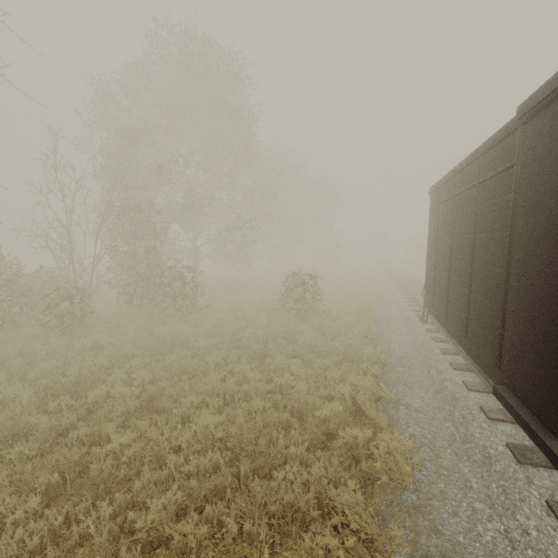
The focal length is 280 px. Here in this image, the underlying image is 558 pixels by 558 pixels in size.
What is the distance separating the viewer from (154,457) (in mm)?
4793

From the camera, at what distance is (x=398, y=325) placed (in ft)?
36.9

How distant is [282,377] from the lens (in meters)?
7.16

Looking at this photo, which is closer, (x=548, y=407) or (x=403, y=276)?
(x=548, y=407)

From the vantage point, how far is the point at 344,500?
146 inches

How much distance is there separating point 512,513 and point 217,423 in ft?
14.9

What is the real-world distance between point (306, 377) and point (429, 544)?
183 inches

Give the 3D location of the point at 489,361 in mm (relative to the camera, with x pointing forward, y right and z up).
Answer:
(4238, 3199, -1252)

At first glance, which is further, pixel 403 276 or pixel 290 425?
pixel 403 276

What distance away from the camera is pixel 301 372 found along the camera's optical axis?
7547 mm

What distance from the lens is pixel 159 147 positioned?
17141 mm

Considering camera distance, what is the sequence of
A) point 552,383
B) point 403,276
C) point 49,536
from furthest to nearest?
point 403,276 → point 49,536 → point 552,383

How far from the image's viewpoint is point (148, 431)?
5.00m

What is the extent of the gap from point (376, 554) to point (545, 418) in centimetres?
250

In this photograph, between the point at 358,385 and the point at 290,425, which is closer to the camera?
the point at 290,425

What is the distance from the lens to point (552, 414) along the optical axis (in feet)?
9.25

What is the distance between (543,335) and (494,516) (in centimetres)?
235

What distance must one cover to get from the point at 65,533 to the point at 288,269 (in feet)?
95.2

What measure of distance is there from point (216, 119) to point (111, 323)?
1266 cm

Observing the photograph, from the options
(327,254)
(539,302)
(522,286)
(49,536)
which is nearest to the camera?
(539,302)

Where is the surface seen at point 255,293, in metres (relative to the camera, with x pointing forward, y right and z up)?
(19.44, -1.61, -1.00)

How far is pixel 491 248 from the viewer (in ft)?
14.1

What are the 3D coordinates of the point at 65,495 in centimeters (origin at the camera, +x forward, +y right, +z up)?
(426, -326, -331)
